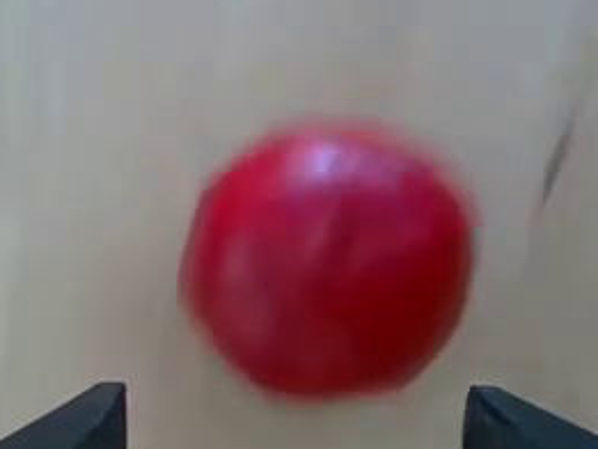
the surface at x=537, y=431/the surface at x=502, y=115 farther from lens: the surface at x=502, y=115
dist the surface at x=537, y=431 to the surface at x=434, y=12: 15.0 cm
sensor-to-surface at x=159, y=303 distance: 20.8 cm
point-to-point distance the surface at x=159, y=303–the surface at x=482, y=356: 9.3 cm
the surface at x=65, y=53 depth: 20.6 cm
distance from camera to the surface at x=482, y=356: 21.6 cm
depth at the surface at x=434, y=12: 21.5 cm
